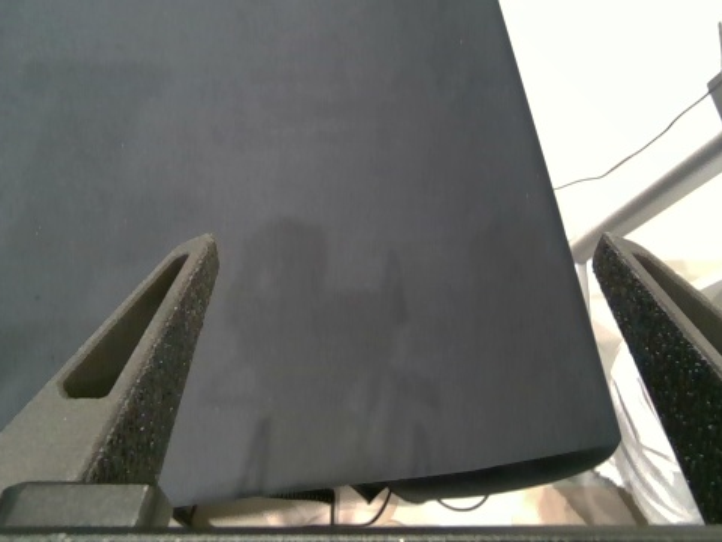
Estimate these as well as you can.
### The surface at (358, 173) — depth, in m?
0.40 metres.

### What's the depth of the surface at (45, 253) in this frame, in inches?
13 inches.

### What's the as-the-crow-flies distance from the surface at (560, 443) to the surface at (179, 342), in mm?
320 millimetres.

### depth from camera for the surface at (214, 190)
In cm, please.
37 centimetres.

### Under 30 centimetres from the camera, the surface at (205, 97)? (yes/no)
No.

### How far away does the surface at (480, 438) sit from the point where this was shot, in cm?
34 centimetres.

